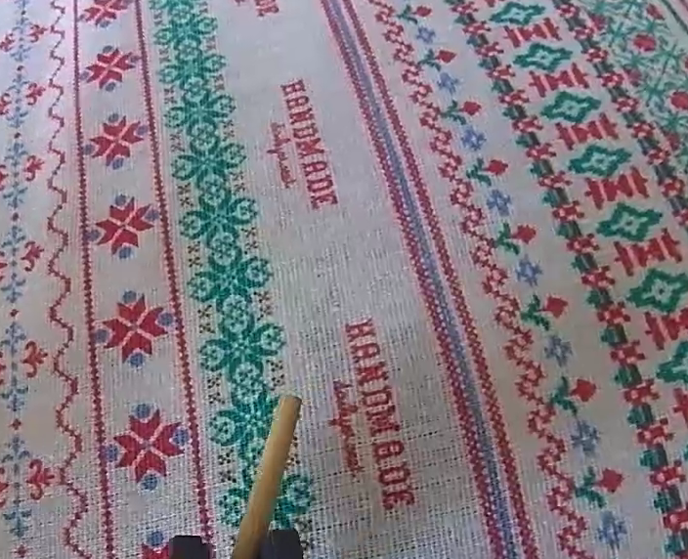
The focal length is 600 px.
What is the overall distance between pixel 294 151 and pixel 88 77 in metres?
0.072

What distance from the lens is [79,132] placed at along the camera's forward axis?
19.0cm

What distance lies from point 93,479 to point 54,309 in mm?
45

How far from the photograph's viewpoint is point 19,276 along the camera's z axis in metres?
0.171

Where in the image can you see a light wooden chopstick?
[267,484]

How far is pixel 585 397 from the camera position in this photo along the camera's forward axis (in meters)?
0.140

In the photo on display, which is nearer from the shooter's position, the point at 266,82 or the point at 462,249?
the point at 462,249

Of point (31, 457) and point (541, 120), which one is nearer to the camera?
point (31, 457)

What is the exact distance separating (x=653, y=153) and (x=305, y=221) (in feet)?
0.288

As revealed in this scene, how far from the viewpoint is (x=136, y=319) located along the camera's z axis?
0.160 metres

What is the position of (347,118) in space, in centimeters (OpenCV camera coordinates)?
(0.2, -4.1, 18.1)

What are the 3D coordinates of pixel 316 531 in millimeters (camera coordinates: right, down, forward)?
(-5, 48, 133)

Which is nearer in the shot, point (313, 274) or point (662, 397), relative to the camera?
point (662, 397)

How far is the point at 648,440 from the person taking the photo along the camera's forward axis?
13.4cm

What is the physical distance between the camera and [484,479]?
5.29 inches

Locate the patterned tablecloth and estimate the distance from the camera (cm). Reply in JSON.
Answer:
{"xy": [428, 191], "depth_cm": 16.8}

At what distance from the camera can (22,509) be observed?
0.140 meters

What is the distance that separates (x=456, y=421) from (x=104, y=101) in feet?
0.430

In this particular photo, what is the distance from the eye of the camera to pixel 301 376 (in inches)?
5.87
